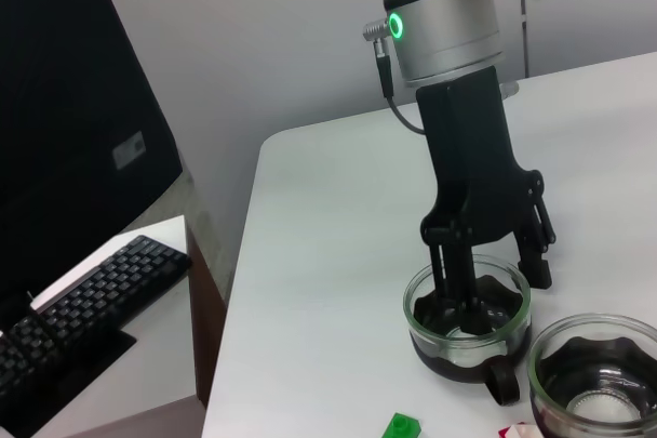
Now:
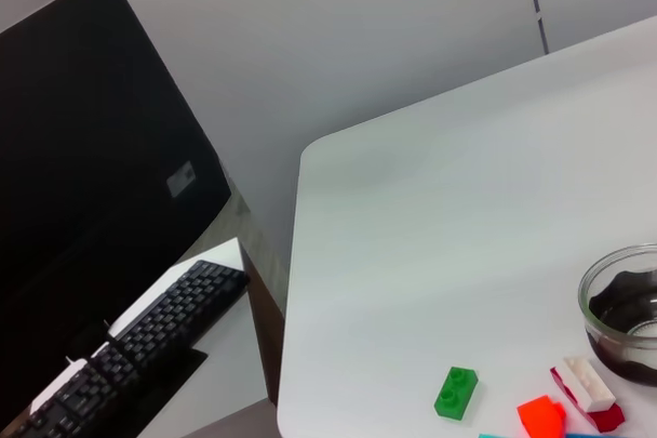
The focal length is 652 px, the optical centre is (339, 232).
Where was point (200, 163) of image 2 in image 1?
[151, 135]
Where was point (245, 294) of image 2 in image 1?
[185, 279]
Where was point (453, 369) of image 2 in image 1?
[397, 416]
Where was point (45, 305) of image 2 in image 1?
out of view
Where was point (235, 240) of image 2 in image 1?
[181, 218]
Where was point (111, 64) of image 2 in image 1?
[67, 17]
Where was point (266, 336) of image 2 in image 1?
[202, 326]
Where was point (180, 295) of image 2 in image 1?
[115, 271]
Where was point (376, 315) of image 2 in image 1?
[322, 339]
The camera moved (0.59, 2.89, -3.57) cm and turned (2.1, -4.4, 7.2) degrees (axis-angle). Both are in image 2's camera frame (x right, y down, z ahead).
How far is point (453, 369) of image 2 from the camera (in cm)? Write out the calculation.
Same point in image 1: (397, 416)
Lens distortion: small
Corrected for the turn = (397, 416) rotated by (-2.1, 4.4, -7.2) degrees = (473, 432)
Parallax in y = 432 − 369 = 63 px
Pixels from centre = 432 − 232 = 200 px
Depth = (focal length × move down − pixels from centre × move ahead) / parallax = (652 × 2.89 − 200 × (-3.57)) / 63 = (1884.28 − (-714)) / 63 = 2598.28 / 63 = 41.2 cm
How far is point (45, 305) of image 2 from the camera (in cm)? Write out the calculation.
Same point in image 1: out of view, so can't triangulate
Depth ≈ 74.7 cm
